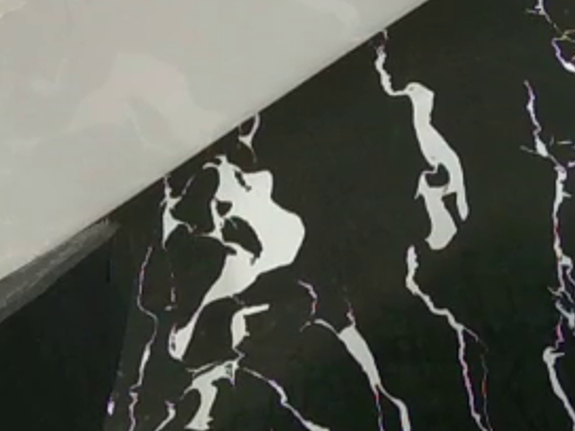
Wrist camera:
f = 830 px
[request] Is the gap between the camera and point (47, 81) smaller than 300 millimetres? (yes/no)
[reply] Yes.
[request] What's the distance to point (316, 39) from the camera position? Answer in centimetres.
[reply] 21.9 centimetres.
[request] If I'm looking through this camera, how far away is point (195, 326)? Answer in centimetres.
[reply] 22.3 centimetres.
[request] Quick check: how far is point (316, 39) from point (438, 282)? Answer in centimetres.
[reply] 7.2 centimetres.
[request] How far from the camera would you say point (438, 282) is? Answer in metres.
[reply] 0.216 metres.
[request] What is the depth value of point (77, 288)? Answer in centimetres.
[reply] 12.8 centimetres.
